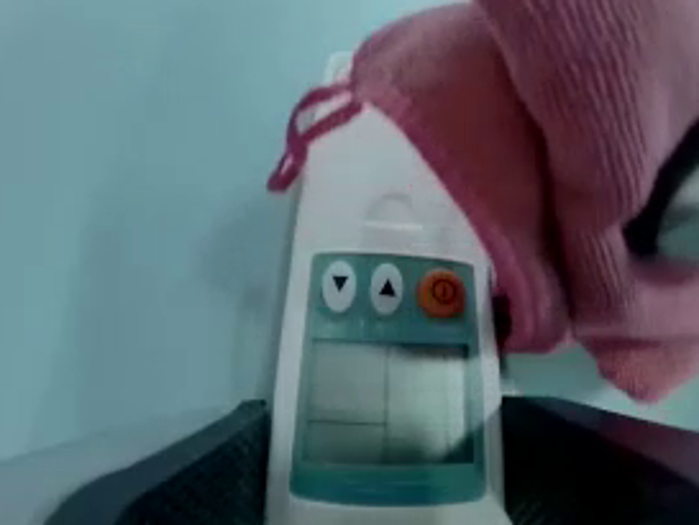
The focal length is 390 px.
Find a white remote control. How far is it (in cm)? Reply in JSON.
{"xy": [377, 367], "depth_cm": 9.5}
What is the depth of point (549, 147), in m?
0.072
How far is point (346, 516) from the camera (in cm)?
7.7
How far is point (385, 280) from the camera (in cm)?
10.4
